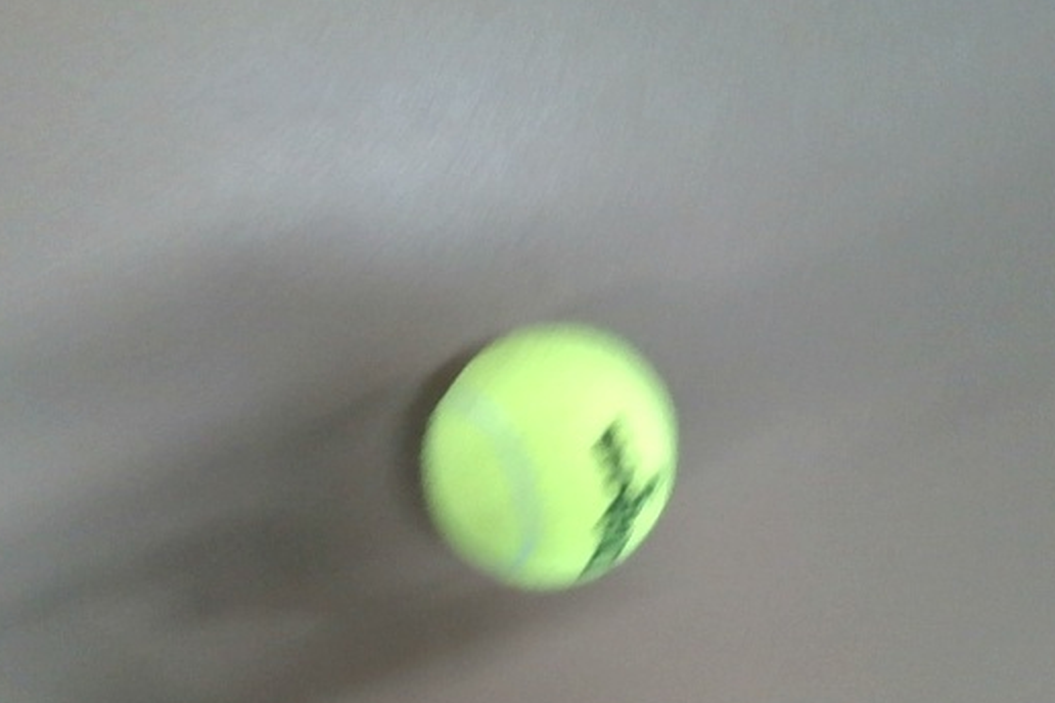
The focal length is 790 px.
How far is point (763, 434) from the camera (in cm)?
26.3
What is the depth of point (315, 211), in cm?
23.0
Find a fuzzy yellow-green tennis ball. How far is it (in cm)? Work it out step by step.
Pixel: (551, 446)
Endpoints: (451, 388), (653, 522)
Span in the image = √((653 - 451)² + (522 - 388)²) = 242 px
Actual span ≈ 6.4 cm
Distance from the camera = focal length × actual span / span in the image = 790 × 6.4 / 242 = 20.9 cm
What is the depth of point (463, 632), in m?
0.268
